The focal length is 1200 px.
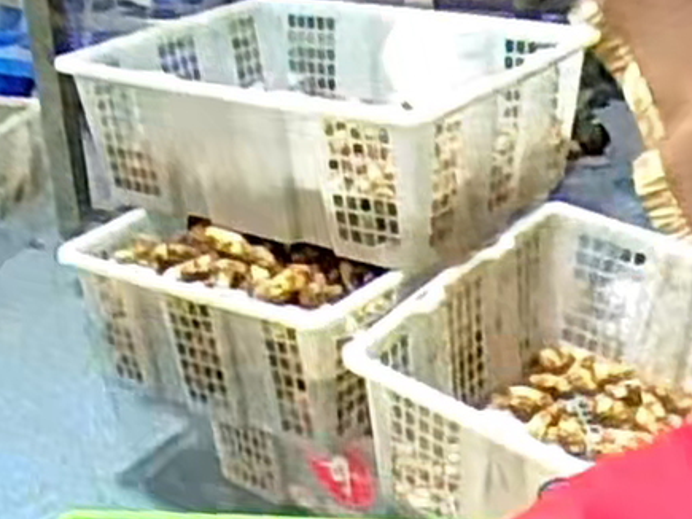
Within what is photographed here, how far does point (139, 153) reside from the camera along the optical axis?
4.119 feet

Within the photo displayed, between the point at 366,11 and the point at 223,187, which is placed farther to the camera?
the point at 366,11

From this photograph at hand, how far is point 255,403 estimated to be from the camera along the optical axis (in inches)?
44.88

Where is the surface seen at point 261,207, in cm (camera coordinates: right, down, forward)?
(-8.1, -5.0, 116.0)

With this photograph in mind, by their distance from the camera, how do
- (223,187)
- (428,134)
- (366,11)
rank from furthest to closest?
1. (366,11)
2. (223,187)
3. (428,134)

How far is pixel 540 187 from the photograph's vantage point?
4.075 feet

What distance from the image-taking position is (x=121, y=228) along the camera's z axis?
49.86 inches

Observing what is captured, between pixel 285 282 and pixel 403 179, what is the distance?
0.147m

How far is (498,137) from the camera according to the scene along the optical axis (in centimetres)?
116.5

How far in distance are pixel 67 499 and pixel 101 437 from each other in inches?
3.51

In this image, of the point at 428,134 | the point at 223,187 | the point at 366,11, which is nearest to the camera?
the point at 428,134

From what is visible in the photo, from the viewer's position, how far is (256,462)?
51.35 inches

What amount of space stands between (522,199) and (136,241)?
39.9 cm

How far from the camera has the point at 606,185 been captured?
2.096 m

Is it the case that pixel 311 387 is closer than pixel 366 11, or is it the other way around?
pixel 311 387

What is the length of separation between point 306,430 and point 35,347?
71.2 centimetres

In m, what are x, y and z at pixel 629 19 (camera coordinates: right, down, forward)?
(0.343, -0.291, 1.437)

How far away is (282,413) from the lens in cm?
111.6

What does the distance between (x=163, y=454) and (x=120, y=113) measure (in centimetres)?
41.4

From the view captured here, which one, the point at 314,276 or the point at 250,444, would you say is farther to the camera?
the point at 250,444

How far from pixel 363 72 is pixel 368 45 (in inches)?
1.91

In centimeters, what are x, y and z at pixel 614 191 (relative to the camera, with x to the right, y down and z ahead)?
(47.5, -12.0, 209.4)

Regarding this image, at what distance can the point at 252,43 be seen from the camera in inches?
57.49
